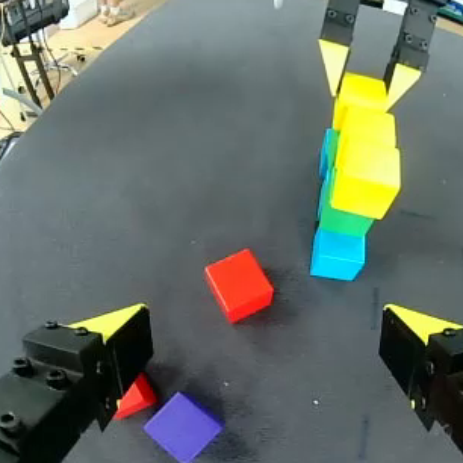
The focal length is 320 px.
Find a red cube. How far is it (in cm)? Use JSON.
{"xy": [239, 285], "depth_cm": 17.6}
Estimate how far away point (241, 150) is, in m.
0.280
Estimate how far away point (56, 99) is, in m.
0.320
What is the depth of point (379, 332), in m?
0.191
